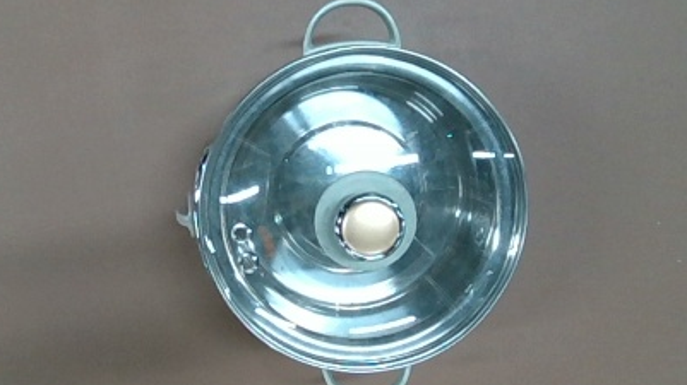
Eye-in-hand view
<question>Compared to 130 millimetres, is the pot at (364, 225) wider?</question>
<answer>yes</answer>
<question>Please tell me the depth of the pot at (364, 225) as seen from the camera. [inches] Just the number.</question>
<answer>17.3</answer>
